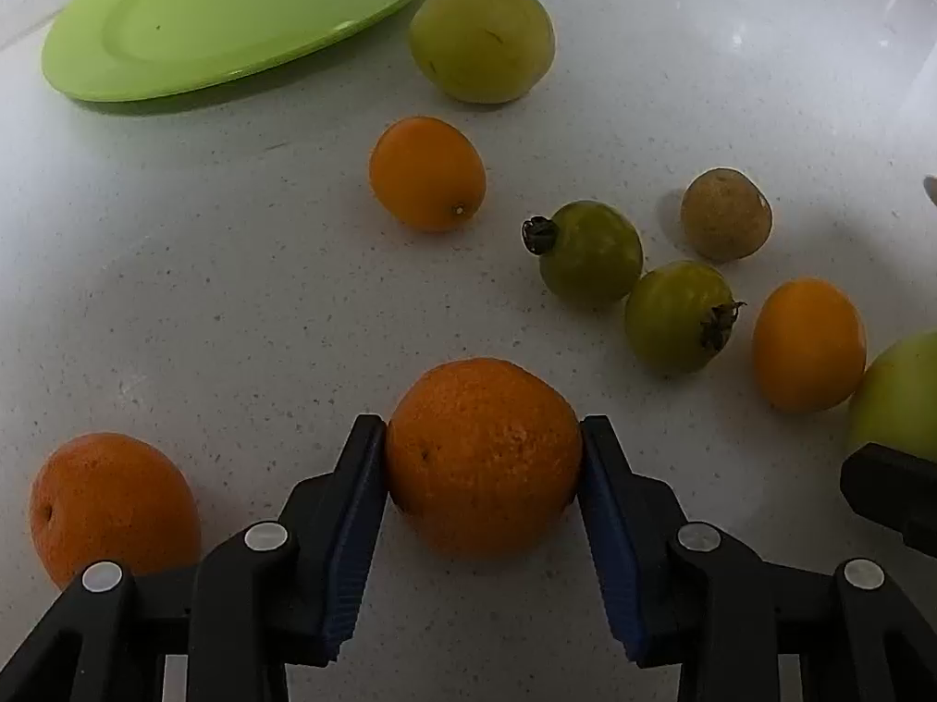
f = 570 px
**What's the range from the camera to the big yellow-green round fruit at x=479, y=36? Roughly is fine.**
roughly 7in

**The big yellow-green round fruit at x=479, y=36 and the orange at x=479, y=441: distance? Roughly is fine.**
roughly 5in

